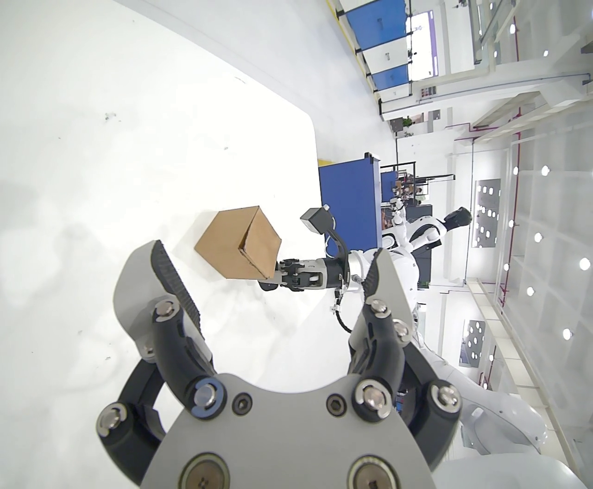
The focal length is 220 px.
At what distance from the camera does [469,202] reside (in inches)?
246.97

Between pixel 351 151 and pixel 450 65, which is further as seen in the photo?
pixel 450 65

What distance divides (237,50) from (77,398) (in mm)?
1895

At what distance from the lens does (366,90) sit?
4830 millimetres

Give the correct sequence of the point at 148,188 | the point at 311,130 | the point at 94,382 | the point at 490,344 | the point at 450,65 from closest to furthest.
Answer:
the point at 94,382, the point at 148,188, the point at 311,130, the point at 450,65, the point at 490,344

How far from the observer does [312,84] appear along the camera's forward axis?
2.44 m

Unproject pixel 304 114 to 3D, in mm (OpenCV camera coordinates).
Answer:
(45, -399, 639)

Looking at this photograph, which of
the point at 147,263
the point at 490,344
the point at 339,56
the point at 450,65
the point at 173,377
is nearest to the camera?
the point at 173,377

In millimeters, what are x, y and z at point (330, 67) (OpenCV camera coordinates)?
(571, -2509, 2930)

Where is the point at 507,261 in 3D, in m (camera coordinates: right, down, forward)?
(6.339, 0.330, 6.050)

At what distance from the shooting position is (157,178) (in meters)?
0.27

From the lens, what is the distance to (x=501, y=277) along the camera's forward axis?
617.0 centimetres

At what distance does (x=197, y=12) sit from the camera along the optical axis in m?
1.11

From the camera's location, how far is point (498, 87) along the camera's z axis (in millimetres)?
4390

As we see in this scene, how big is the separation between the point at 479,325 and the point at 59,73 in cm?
846.2

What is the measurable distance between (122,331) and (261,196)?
33.3 centimetres

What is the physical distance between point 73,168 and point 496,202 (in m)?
8.56

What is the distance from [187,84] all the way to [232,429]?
0.40m

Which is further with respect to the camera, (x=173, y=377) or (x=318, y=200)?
(x=318, y=200)

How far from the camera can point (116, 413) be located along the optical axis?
2.49 inches

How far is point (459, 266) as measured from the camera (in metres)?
6.43

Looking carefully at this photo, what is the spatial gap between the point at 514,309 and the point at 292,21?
8386 millimetres

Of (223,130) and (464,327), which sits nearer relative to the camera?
(223,130)
